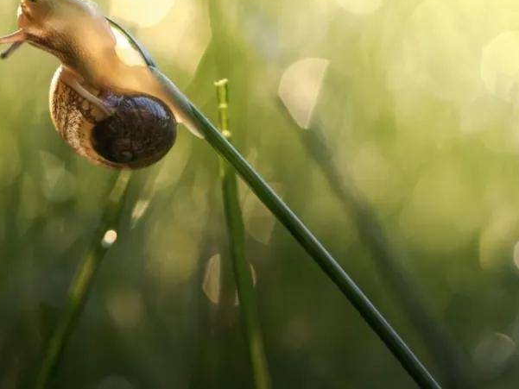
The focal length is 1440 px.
The snail shell — how long is it? [cm] Number only. Answer: 1.3
